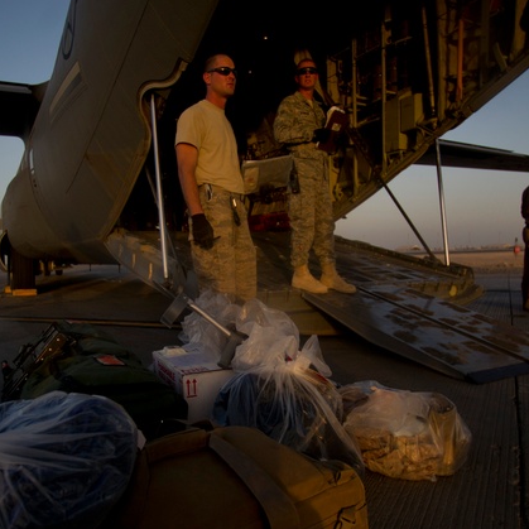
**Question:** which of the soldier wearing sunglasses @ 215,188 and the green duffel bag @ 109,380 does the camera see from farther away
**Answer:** soldier wearing sunglasses

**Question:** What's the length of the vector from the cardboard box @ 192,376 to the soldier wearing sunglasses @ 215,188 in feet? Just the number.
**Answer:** 4.4

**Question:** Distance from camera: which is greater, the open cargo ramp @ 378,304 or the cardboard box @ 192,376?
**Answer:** open cargo ramp

